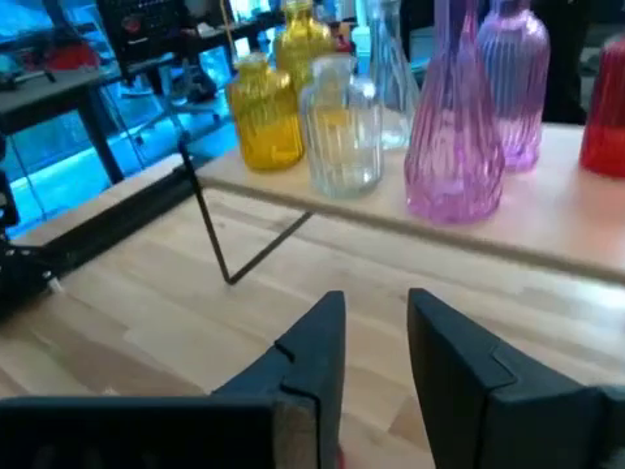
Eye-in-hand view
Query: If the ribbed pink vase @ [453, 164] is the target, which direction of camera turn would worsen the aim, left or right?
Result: Left.
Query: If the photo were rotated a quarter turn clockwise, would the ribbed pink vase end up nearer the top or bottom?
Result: Bottom.
